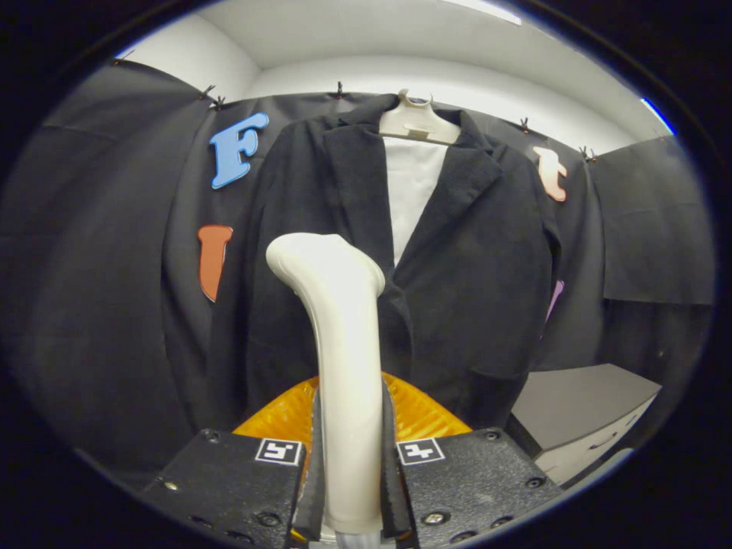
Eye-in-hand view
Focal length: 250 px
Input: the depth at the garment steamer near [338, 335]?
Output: 0.116 m.
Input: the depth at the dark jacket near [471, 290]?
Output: 0.232 m.
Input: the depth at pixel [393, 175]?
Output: 0.257 m.
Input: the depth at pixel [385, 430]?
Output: 0.077 m.
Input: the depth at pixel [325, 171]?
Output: 0.239 m.
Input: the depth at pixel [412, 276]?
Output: 0.224 m.
